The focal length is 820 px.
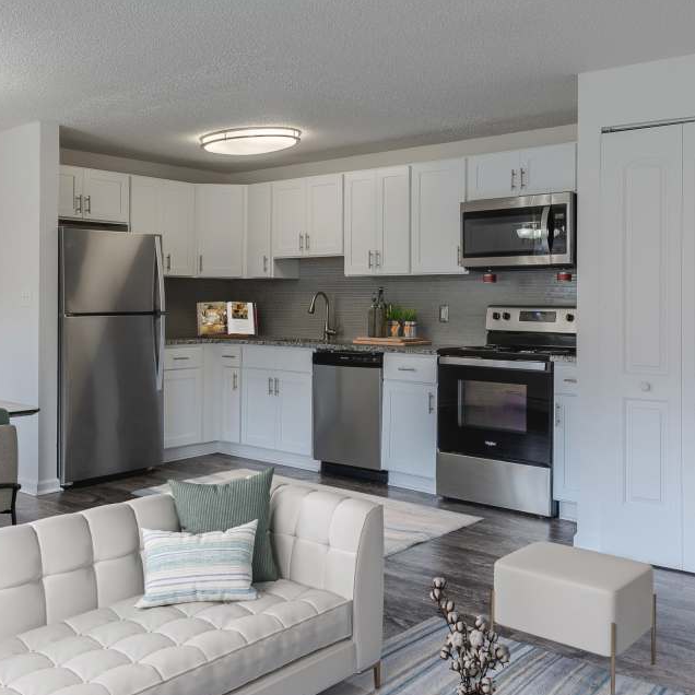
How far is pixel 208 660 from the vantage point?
2166 mm

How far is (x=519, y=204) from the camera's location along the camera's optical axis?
5000mm

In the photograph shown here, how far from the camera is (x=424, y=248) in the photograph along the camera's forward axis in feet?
18.8

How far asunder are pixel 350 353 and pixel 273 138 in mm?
1591

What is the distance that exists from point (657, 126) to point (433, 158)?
98.0 inches

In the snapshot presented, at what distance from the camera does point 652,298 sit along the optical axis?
399cm

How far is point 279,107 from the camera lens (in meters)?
5.04

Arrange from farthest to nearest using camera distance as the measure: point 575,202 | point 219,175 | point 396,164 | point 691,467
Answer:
1. point 219,175
2. point 396,164
3. point 575,202
4. point 691,467

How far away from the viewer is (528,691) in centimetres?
272

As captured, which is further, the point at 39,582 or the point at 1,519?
the point at 1,519

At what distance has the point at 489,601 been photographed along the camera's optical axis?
139 inches

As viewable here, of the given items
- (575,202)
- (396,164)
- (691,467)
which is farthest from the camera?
(396,164)

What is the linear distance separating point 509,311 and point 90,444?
9.91 ft

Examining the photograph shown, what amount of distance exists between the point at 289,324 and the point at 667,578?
4088 millimetres

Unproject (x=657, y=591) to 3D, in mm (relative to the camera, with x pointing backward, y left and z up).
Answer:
(-3658, -1389, -1094)

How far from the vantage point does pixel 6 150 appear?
18.8ft

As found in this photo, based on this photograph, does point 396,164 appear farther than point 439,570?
Yes

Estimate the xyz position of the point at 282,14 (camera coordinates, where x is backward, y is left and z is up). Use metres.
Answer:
(-3.41, 0.27, 1.38)

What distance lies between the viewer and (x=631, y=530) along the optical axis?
4091 mm

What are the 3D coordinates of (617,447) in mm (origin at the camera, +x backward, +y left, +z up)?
(-4108, -1360, -502)

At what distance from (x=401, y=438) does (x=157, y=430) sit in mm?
1803

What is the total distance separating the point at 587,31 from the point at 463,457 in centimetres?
268

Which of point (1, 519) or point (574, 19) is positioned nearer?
point (574, 19)
